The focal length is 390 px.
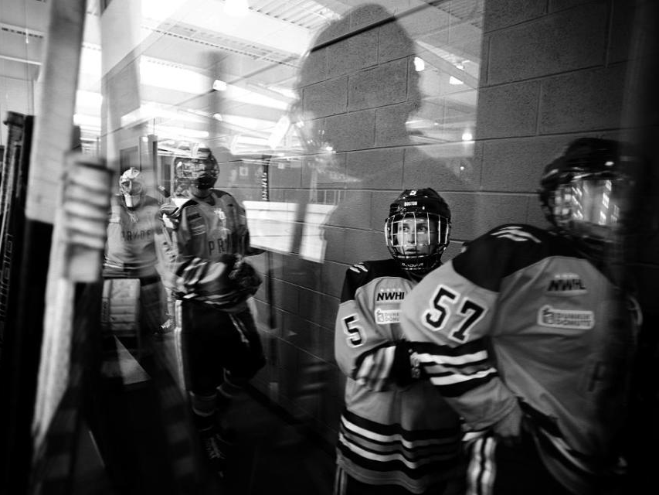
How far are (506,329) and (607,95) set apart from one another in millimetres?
722

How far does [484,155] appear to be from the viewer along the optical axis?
135cm

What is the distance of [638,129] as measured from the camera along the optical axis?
21.1 inches

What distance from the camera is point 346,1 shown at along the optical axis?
1765 mm

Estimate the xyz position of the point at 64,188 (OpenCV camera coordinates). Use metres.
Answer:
(-0.21, -0.05, 0.31)

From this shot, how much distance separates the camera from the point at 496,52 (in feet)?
4.25

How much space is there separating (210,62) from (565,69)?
1.41 metres

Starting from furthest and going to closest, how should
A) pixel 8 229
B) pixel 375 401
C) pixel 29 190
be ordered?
1. pixel 375 401
2. pixel 8 229
3. pixel 29 190

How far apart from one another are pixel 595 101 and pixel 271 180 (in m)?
1.53

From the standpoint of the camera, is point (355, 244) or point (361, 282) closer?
point (361, 282)

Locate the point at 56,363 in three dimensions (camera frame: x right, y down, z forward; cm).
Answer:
(-22, 10, 32)

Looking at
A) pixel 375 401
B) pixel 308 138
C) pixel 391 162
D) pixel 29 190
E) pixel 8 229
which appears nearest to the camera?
pixel 29 190

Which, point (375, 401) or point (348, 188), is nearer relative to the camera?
point (375, 401)

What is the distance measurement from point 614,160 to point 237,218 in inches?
60.4

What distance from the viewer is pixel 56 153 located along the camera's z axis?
0.31 metres

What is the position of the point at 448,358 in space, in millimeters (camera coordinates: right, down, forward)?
(262, 245, 872)

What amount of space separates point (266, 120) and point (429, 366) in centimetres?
162

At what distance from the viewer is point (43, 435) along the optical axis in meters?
0.32

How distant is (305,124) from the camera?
6.67 feet

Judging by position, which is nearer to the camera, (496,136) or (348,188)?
(496,136)

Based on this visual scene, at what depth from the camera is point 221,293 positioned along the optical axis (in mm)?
1838

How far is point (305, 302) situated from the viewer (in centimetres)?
213

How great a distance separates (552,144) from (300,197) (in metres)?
1.23
